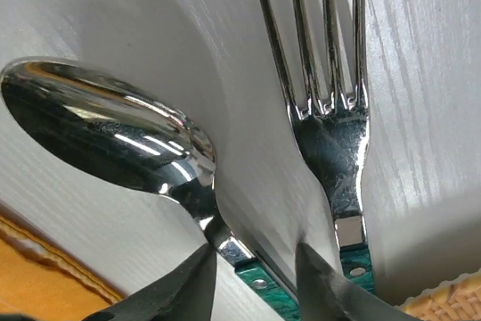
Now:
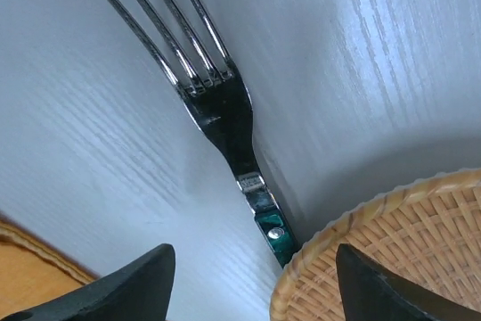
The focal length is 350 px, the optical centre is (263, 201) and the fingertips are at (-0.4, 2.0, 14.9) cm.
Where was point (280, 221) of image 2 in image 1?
[368, 261]
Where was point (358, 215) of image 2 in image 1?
[460, 287]
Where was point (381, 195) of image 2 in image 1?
out of view
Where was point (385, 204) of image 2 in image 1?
out of view
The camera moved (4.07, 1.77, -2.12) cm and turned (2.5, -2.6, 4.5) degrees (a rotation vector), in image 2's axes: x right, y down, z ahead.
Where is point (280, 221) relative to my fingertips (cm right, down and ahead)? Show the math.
Match in image 1: (368, 261)
Lens distortion: small
Corrected for the turn = (368, 261) rotated by (-2.5, 2.6, -4.5) degrees = (392, 269)
Parallax in x = 392 - 280 = 112 px
Pixels from centre = 392 - 263 = 129 px
Depth = (focal length * move right - pixels from centre * move ahead) / parallax = (350 * 4.07 - 129 * (-2.12)) / 112 = (1424.5 - (-273.48)) / 112 = 1697.98 / 112 = 15.2 cm
Right of the camera = (x - centre x) * depth / focal length = (280 - 263) * 15.2 / 350 = 0.7 cm
Down from the camera = (y - centre y) * depth / focal length = (221 - 201) * 15.2 / 350 = 0.9 cm
From the fingertips = (right, down, depth) - fingertips = (0.7, 0.9, 15.2) - (-0.4, 2.0, 14.9) = (1.1, -1.1, 0.3) cm
Would the fingertips close on that exact spot? maybe
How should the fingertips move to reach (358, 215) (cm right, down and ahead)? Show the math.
Match in image 1: (460, 287)
Lens distortion: small
Corrected for the turn = (460, 287) rotated by (-2.5, 2.6, -4.5) degrees = (491, 289)
Parallax in x = 491 - 358 = 133 px
Pixels from centre = 491 - 263 = 228 px
Depth = (focal length * move right - pixels from centre * move ahead) / parallax = (350 * 4.07 - 228 * (-2.12)) / 133 = (1424.5 - (-483.36)) / 133 = 1907.86 / 133 = 14.3 cm
Right of the camera = (x - centre x) * depth / focal length = (358 - 263) * 14.3 / 350 = 3.9 cm
Down from the camera = (y - centre y) * depth / focal length = (215 - 201) * 14.3 / 350 = 0.6 cm
From the fingertips = (right, down, depth) - fingertips = (3.9, 0.6, 14.3) - (-0.4, 2.0, 14.9) = (4.3, -1.4, -0.6) cm
Would the fingertips close on that exact spot? maybe
